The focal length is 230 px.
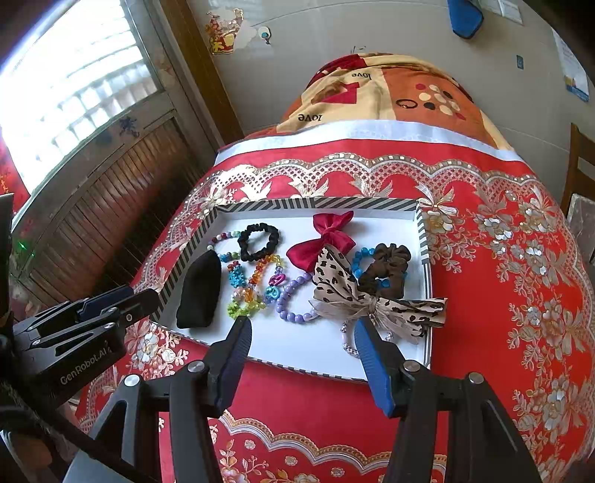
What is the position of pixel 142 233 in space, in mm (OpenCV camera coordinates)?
(-427, -81, 515)

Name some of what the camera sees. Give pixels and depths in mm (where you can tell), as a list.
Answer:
- brown scrunchie [387, 269]: 224 mm
- red satin bow [324, 240]
- silver bracelet [347, 340]
- black scrunchie [259, 241]: 342 mm
- black pouch [201, 288]: 272 mm
- leopard bow [345, 293]: 219 mm

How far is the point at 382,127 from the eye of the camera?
1.160 feet

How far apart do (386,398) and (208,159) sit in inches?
32.82

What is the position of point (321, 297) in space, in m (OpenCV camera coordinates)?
(0.022, 0.033, 0.223)

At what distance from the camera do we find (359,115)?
0.377 metres

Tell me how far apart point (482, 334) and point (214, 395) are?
251 millimetres

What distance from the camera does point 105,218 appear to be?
0.400 m

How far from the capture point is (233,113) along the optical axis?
2.314 feet

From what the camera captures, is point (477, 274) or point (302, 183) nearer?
point (477, 274)

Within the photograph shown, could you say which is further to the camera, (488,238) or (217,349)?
(488,238)

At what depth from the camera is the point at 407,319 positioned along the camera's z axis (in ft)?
0.597

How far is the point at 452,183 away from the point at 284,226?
290mm

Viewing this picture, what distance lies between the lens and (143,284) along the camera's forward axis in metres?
0.364

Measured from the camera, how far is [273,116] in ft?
2.294

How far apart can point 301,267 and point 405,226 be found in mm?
155

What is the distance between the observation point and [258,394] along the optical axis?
206 millimetres

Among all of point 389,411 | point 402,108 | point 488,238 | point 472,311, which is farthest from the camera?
point 402,108
